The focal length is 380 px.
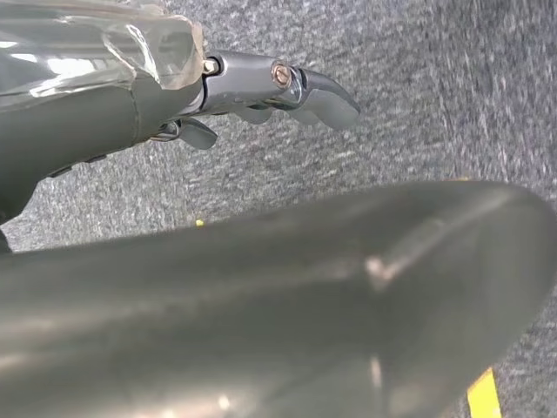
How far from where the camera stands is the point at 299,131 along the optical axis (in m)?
0.204

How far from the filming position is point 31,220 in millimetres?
302

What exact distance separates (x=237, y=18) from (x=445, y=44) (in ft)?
0.354

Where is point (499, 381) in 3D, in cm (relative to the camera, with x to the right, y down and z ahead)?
(11.2, 8.8, 19.1)

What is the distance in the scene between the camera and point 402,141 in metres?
0.186

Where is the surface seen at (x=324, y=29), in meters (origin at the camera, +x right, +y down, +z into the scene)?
(0.023, -0.090, 0.190)

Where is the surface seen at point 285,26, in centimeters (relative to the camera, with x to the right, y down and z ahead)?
(0.3, -9.5, 19.7)

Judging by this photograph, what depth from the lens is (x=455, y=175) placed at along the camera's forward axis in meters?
0.180

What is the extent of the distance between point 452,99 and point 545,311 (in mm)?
108

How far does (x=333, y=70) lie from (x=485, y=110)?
0.073 m

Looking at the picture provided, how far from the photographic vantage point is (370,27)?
0.182 metres

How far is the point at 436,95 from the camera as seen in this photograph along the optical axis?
0.581 feet

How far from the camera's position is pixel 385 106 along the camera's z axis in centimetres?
18.6

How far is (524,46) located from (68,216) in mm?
304

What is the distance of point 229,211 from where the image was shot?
23.0 cm

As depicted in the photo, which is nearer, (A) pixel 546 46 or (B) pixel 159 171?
(A) pixel 546 46

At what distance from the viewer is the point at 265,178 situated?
0.217 metres

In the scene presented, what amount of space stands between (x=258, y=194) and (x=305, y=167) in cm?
3.3

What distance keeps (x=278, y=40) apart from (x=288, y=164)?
0.066 meters

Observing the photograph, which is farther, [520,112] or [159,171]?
[159,171]
